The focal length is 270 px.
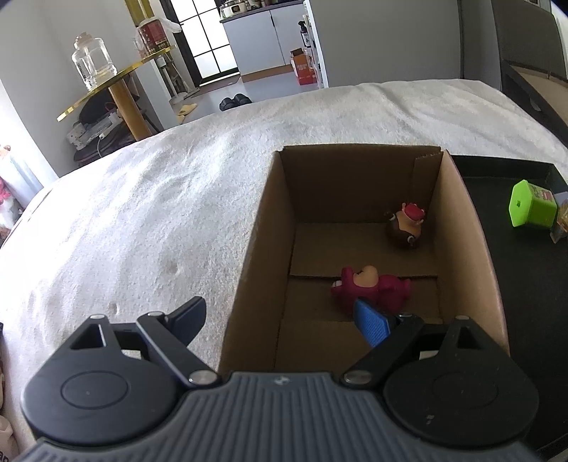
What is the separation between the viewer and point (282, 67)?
214.1 centimetres

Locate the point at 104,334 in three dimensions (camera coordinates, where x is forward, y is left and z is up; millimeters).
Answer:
(72, 61, -34)

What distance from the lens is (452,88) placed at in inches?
16.94

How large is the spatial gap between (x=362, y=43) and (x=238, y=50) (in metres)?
1.474

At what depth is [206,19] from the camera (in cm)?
205.3

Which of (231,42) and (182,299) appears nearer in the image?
(182,299)

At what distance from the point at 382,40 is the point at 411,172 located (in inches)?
53.75

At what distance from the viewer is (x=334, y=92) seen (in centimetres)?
52.8

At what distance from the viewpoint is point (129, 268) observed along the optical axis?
1.014ft

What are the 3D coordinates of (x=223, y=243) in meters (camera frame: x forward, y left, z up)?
(0.290, 0.062, -0.009)

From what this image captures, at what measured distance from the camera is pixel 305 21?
1.182 m

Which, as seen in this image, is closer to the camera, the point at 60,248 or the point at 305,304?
the point at 305,304

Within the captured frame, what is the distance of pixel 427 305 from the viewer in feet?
0.608

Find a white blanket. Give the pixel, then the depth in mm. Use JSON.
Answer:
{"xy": [141, 213], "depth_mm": 393}

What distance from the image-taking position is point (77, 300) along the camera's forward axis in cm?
29.9

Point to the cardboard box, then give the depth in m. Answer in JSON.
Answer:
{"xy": [256, 227], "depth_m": 0.162}

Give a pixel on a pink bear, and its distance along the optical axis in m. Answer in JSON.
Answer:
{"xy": [373, 288], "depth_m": 0.180}

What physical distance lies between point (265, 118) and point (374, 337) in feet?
1.698

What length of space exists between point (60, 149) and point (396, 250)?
65.77 inches

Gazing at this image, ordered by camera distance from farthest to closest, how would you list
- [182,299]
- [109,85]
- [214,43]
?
[214,43] > [109,85] > [182,299]
